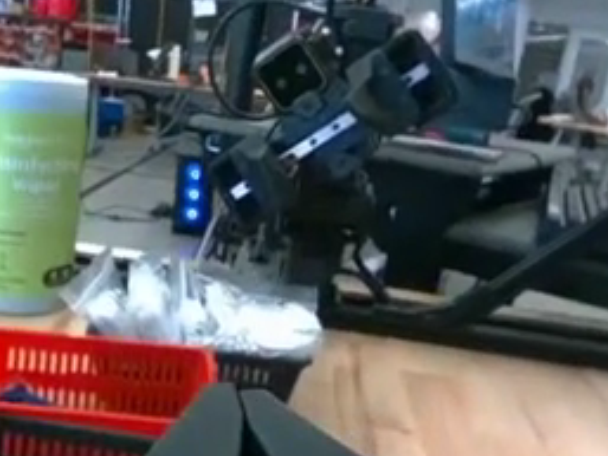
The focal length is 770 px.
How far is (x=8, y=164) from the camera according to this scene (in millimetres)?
631

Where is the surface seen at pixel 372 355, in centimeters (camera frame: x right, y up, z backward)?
(5.8, -11.4, -69.3)

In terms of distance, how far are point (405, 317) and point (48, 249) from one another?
0.359 metres

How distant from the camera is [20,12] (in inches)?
156.80

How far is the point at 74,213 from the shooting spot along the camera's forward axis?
0.687 metres

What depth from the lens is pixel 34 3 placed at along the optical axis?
400.6 cm

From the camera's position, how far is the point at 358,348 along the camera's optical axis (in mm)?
706

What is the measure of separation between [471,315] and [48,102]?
46.0 centimetres

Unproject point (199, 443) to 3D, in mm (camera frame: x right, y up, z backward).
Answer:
(-12, -24, -84)

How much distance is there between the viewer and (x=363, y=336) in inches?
28.81

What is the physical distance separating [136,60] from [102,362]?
384.4 cm

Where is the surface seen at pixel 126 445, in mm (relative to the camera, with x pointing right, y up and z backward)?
(-90, -111, -375)

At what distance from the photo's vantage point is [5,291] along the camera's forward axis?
64.6 cm

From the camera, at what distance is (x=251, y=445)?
0.088m

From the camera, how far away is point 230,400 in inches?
3.86
